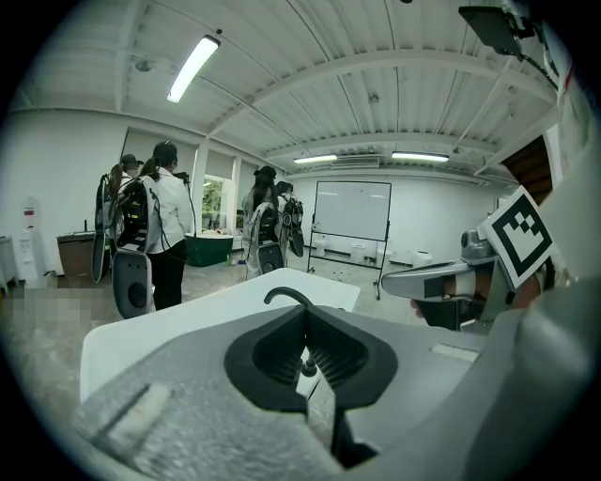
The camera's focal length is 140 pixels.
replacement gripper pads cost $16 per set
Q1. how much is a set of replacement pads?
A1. A set costs $16.

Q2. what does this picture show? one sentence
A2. A fisheye view from a gripper with black jaws over a pale table, with several people wearing backpack-like gear standing in a bright white room.

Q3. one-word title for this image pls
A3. Workshop

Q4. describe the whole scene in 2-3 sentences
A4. A wide fisheye shot looks past a gripper's black ribbed jaws and a thin dark hook-shaped object toward a white room with a beamed ceiling and strip lights. Several people with bulky gear on their backs stand on the left, and a whiteboard on a wheeled stand is further back. On the right, a black-and-white square marker is mounted on another grey device.

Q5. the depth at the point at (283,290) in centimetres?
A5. 36 cm

